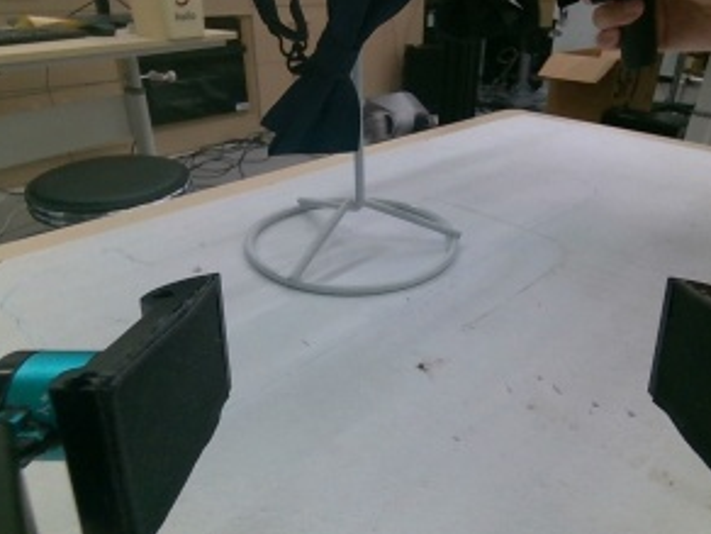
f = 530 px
Q: Which is the far one, pixel column 252, row 103 or pixel column 266, row 279?
A) pixel column 266, row 279 B) pixel column 252, row 103
A: B) pixel column 252, row 103
Q: camera distance: pixel column 315, row 145 less than pixel column 415, row 505?
A) No B) Yes
A: A) No
Q: Is pixel column 449, row 128 nearer the camera than pixel column 249, row 418, or is it the reverse?
A) pixel column 449, row 128 B) pixel column 249, row 418
A: B) pixel column 249, row 418
